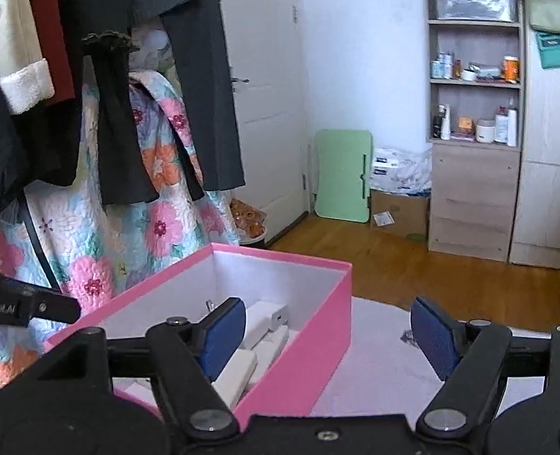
Let me know the depth of the point at (72,144). A rough figure will do. Spell it out. -> Seventy-six centimetres.
Which one's nearer, the point at (331,212) or the point at (292,288)? -> The point at (292,288).
distance from camera to the point at (86,9)? A rough figure will do. Spell it out. -> Seventy-three centimetres.
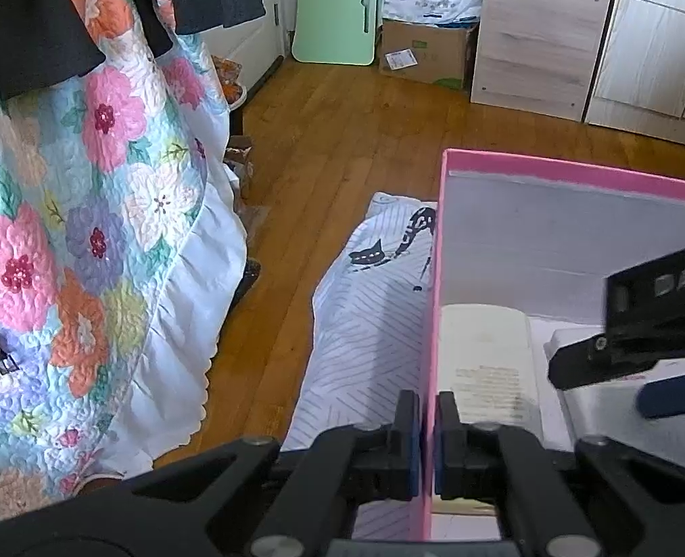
Let me know the depth of the point at (311,40). A rough figure will do. Spell it out. -> Two hundred seventeen centimetres.
Which one's nearer, the point at (496,56) or the point at (224,172)? -> The point at (224,172).
distance from camera to the point at (225,76)? A rough figure will do. Spell it out. -> One hundred forty-four centimetres.
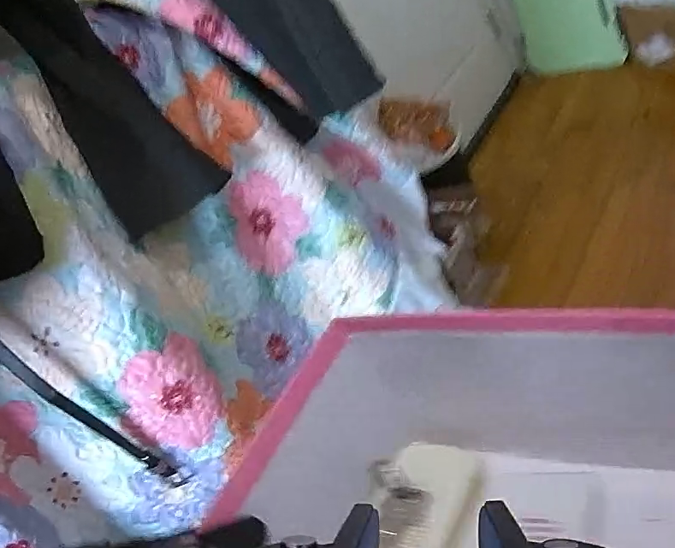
Let me know the depth of the point at (163,369). A rough figure will do. Spell it out. -> Eighty-one centimetres.
Which one's nearer, the point at (264,221) or the point at (68,266)? -> The point at (68,266).
distance from camera to the point at (77,167)? A rough figure will do. Spell it out. -> Eighty-four centimetres.
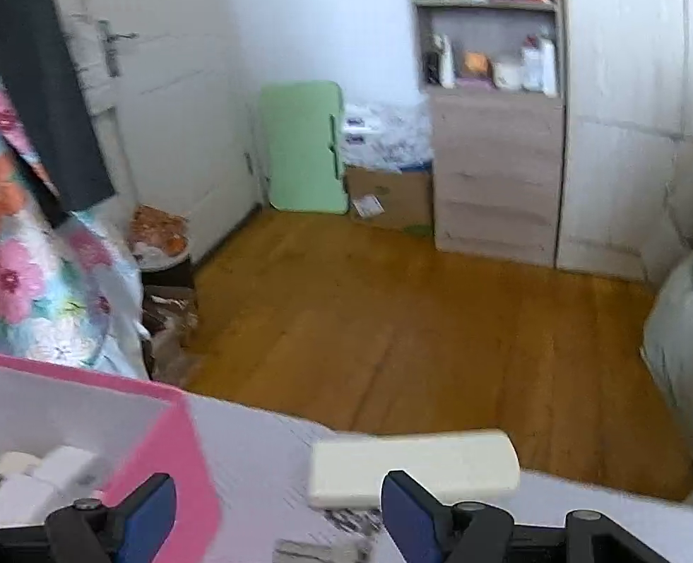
Let me know the depth of the point at (232,149). A rough figure will do. Spell it out. -> Two hundred twenty-six centimetres.
Which one's nearer, the point at (31,516) or the point at (214,301)? -> The point at (31,516).
distance from camera to the point at (114,386)? A rough figure will do. Spell it out. -> Twenty-nine centimetres.
